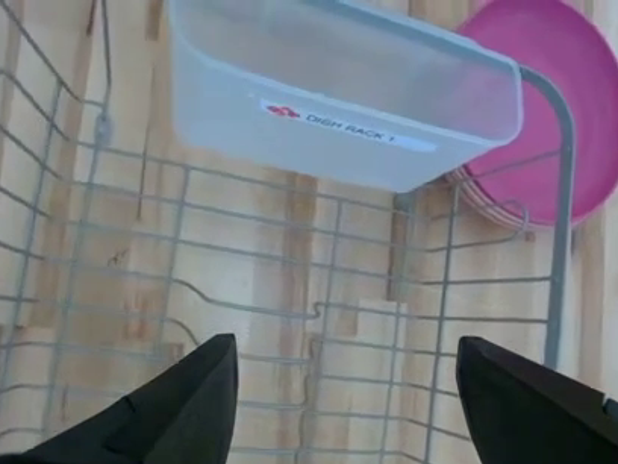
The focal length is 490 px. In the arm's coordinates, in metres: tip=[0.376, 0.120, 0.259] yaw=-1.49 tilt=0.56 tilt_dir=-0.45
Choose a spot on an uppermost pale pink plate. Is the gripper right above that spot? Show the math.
Uppermost pale pink plate: pixel (536, 31)
Where the gripper would land: (213, 341)
Gap right in the image ≈ 0.263 m
Gap up in the image ≈ 0.267 m
Image right, in the arm's axes = (cos(yaw), sin(yaw)) = (cos(-1.49), sin(-1.49)) = (0.081, -0.997)
Image up, in the arm's axes = (-sin(yaw), cos(yaw)) = (0.997, 0.081)
Move = gap right × image right + gap up × image up = 0.263 × (0.081, -0.997) + 0.267 × (0.997, 0.081) = (0.288, -0.241) m
New position = tip + move = (0.376, 0.120) + (0.288, -0.241) = (0.664, -0.121) m
Distance to move = √(0.288² + (-0.241)²) = 0.376 m
Lined up (within 0.02 m)? 0.376 ≥ 0.02, so no
